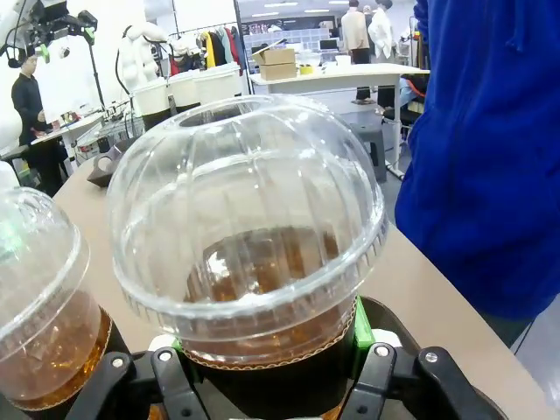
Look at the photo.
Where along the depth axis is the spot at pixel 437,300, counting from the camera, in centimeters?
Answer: ~25.3 cm.
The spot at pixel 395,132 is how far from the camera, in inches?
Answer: ~90.8 in.
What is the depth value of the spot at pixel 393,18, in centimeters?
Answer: ~360.4 cm.
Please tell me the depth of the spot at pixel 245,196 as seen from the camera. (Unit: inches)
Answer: ~3.2 in.
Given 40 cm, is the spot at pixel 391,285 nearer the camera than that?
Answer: Yes.
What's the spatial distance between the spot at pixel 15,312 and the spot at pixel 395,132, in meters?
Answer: ~2.541 m.
